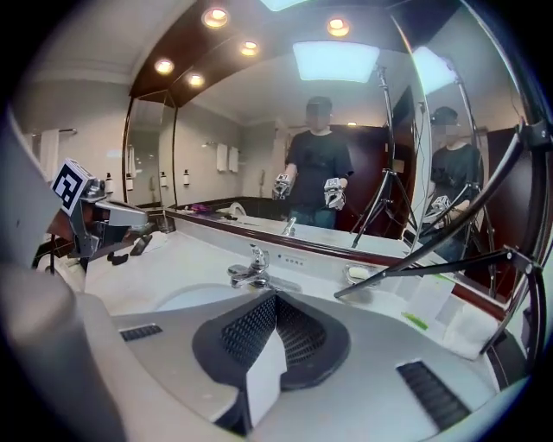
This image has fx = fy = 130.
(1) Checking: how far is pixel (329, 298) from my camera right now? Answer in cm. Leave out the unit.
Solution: 33.0
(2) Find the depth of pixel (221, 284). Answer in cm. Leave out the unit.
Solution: 37.2
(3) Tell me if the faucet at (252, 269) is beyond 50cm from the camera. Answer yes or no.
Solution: no
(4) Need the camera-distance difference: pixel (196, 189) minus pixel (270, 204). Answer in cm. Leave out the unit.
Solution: -65.2
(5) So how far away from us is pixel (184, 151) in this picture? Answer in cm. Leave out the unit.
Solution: 111.4
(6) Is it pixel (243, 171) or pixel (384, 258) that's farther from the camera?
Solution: pixel (243, 171)
